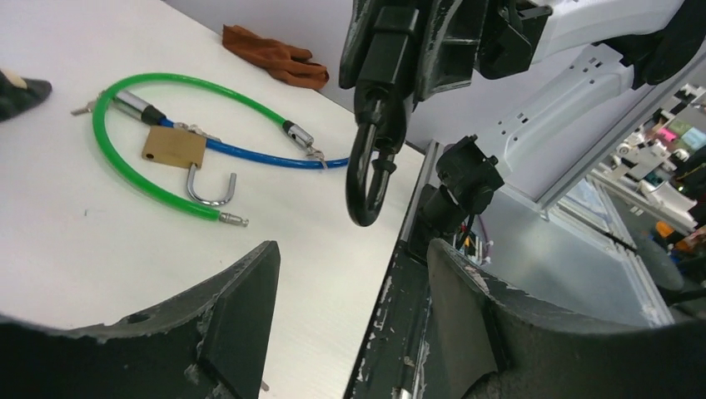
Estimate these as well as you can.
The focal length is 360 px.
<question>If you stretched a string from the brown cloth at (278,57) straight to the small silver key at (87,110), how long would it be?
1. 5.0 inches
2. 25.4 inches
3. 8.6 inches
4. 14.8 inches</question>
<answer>4</answer>
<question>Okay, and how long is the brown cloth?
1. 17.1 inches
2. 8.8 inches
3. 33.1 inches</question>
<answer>2</answer>
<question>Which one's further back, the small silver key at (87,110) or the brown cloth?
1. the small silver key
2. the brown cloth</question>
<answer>2</answer>
